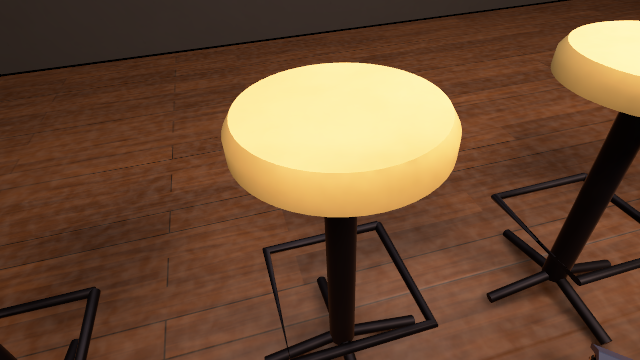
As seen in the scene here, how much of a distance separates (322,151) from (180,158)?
152.1 cm

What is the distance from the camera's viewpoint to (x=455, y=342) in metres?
1.11

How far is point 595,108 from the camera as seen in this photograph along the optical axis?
210.9cm

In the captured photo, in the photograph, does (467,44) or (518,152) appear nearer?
(518,152)

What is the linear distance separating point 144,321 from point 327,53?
2277mm

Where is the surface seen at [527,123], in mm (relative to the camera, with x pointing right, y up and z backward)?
(1080, 294, -2018)

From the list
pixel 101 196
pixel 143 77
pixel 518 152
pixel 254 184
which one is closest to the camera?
pixel 254 184

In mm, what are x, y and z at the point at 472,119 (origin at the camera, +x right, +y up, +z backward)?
(815, 323, -2072)

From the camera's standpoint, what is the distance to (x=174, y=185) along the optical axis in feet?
5.69

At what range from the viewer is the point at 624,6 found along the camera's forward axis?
3.50m

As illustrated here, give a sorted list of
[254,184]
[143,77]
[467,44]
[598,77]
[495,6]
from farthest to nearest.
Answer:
[495,6]
[467,44]
[143,77]
[598,77]
[254,184]

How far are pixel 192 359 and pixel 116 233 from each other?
66.6 centimetres

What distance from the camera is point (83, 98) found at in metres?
2.48

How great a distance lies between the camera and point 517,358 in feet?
3.50

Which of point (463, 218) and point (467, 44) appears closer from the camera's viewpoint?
point (463, 218)

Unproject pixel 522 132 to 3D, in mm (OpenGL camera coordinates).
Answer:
(1020, 239, -1953)

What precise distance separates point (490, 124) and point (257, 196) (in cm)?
178.6

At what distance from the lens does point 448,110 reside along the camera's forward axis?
0.62 meters

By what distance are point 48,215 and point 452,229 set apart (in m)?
1.63

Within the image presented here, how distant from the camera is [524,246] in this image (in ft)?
4.32

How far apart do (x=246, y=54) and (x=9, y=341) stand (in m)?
2.33

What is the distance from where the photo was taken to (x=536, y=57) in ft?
8.81

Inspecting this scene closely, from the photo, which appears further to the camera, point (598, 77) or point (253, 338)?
point (253, 338)
